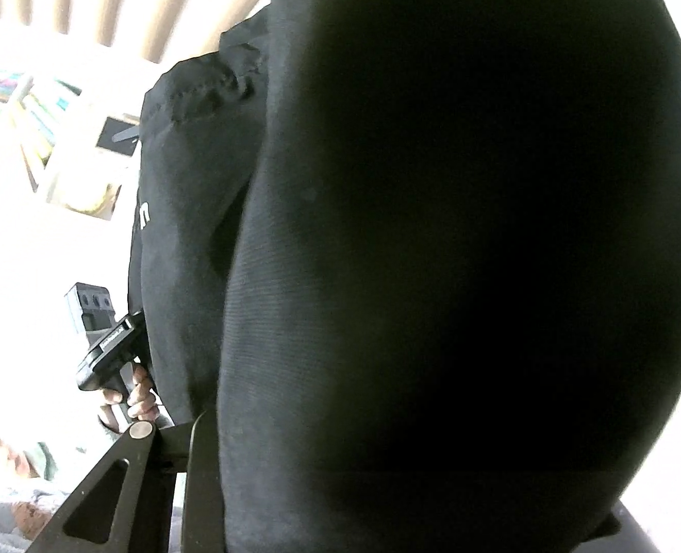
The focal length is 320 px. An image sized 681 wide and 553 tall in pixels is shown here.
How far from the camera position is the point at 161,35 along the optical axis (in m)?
0.702

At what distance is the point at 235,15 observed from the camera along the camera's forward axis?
2.131 ft

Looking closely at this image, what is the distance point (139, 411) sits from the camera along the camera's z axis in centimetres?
35.3

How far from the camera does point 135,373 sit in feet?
1.208

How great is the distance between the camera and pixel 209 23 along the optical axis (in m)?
0.673

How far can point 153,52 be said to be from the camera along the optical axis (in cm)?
75.7
